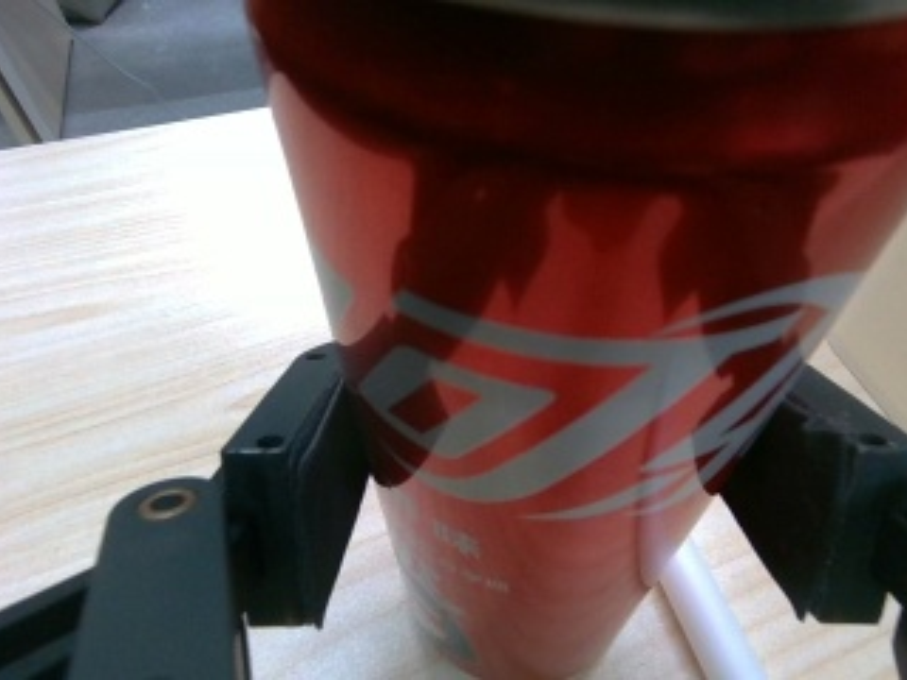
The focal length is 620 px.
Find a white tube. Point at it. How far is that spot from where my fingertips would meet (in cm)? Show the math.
Where the fingertips would meet: pixel (545, 381), depth ~ 11.4 cm
White tube: pixel (712, 630), depth ~ 14.3 cm
Forward = object depth - fingertip depth = 14.3 - 11.4 = 2.9 cm
Right of the fingertips ~ 4.2 cm
Down from the fingertips ~ 6.0 cm
Distance = sqrt(forward**2 + right**2 + down**2) = sqrt(2.9**2 + 4.2**2 + 6.0**2) = 7.9 cm
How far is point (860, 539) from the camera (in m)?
0.07
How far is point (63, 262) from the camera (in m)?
0.22
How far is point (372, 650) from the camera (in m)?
0.14
